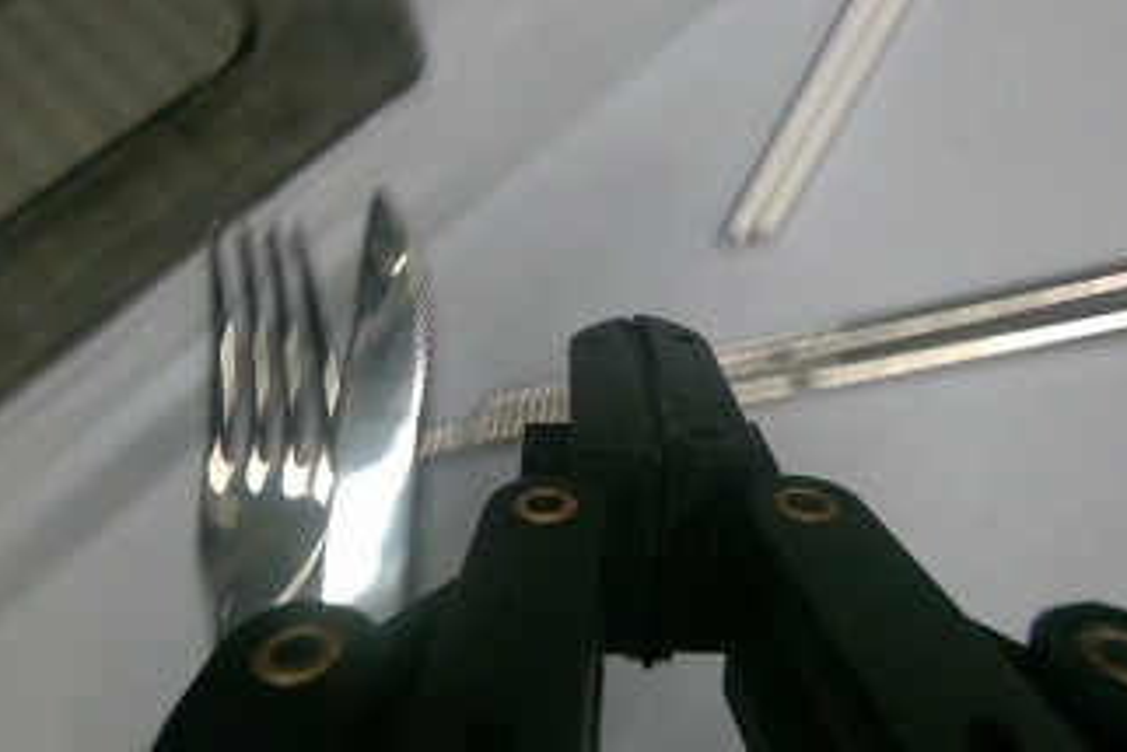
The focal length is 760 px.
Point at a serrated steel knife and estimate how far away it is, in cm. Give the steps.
Location: (379, 386)
Endpoints: (342, 399), (422, 411)
Size in pixels = √((422 − 342)² + (411 − 399)²) = 81 px
Physical size ≈ 1.4 cm
Distance from the camera = focal length × physical size ÷ size in pixels = 760 × 1.4 ÷ 81 = 13.1 cm
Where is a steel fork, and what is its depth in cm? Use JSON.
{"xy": [260, 421], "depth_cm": 13.4}
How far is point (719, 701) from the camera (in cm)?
11.4
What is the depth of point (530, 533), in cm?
6.4
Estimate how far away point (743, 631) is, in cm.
6.7
